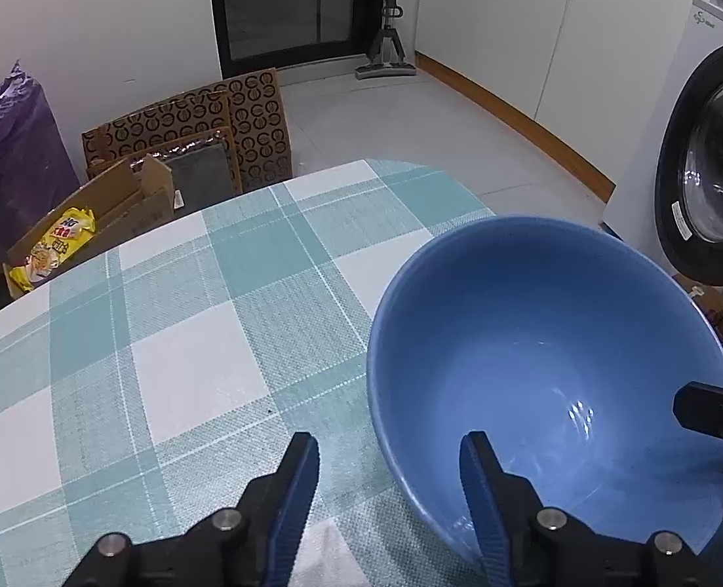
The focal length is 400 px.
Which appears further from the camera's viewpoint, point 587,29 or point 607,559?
point 587,29

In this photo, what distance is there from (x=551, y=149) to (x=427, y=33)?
0.812 meters

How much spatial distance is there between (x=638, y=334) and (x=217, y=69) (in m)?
0.996

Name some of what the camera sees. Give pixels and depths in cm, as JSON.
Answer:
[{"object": "large glossy blue ceramic bowl", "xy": [545, 375], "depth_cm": 20.6}, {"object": "green-checked table", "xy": [132, 361], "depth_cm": 22.8}]

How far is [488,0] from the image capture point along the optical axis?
43.77 inches

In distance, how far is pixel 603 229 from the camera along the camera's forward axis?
0.994 metres

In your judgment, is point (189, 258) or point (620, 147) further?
point (620, 147)

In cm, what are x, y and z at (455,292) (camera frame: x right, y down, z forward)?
(4.5, -0.1, 18.9)

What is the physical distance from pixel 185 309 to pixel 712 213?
0.961 meters

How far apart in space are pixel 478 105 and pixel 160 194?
51.33 inches

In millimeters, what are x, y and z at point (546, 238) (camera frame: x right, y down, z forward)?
(91, -29, 184)

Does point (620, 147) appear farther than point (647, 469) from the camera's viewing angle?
Yes

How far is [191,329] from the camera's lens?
0.799ft

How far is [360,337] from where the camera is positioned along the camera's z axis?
9.48 inches

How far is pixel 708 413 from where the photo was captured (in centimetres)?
10.3

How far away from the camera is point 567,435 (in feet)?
0.624

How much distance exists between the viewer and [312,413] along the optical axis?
8.26 inches

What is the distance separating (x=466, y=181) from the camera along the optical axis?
1.103 meters
